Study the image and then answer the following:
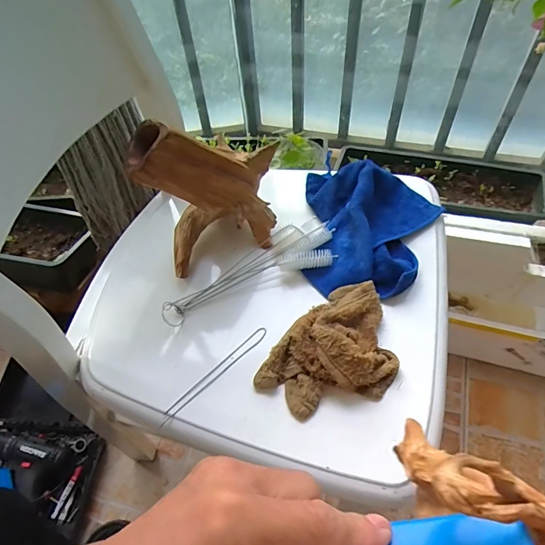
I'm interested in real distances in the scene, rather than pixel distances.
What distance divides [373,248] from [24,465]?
26.80 inches

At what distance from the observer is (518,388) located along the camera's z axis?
2.580 ft

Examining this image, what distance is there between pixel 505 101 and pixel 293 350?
793mm

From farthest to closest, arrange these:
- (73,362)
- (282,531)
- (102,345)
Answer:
(102,345), (73,362), (282,531)

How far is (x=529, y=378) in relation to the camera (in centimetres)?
79.6

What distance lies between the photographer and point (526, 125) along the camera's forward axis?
91.9 cm

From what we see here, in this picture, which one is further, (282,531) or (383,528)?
(383,528)

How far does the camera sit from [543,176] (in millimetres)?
860

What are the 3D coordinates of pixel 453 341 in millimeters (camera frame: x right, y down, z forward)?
(361, 138, 798)

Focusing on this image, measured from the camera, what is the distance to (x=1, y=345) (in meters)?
0.852

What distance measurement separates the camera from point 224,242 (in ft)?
1.747

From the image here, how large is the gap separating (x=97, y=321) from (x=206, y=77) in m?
0.789

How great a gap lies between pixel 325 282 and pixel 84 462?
0.583 meters

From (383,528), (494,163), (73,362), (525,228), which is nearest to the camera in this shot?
(383,528)

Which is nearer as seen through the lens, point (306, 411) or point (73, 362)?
point (306, 411)

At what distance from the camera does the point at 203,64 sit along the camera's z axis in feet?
3.294

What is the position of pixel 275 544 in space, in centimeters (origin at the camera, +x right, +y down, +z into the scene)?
(0.1, 11.5, 16.9)

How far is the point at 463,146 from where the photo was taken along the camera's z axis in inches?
38.01

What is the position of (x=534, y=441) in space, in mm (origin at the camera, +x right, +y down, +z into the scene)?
(475, 305, 725)

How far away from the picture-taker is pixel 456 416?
0.764 meters

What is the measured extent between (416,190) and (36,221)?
731 millimetres

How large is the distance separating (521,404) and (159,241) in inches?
28.70

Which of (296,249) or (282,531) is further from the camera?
(296,249)
